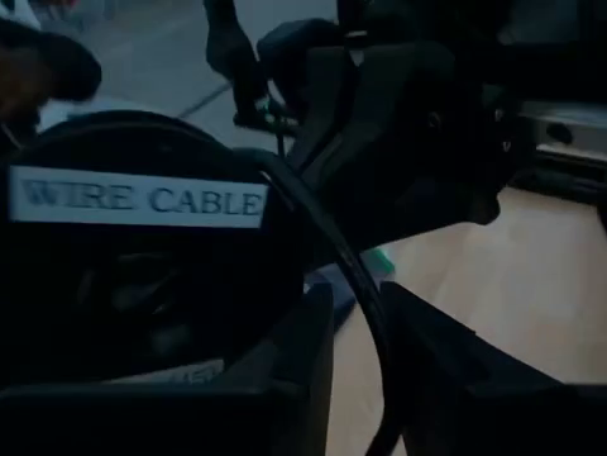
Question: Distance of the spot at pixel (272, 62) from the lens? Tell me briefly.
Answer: From where the picture was taken, the spot at pixel (272, 62) is about 19.0 cm away.

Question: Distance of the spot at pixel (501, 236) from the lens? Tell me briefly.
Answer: From where the picture was taken, the spot at pixel (501, 236) is about 47.2 cm away.

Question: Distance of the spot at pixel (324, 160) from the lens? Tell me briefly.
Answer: From where the picture was taken, the spot at pixel (324, 160) is about 11.8 cm away.

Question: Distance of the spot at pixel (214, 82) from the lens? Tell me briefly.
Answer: From where the picture was taken, the spot at pixel (214, 82) is about 273.4 cm away.

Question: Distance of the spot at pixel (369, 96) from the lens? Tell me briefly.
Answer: From where the picture was taken, the spot at pixel (369, 96) is about 11.7 cm away.

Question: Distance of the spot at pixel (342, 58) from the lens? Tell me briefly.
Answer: From where the picture was taken, the spot at pixel (342, 58) is about 13.8 cm away.

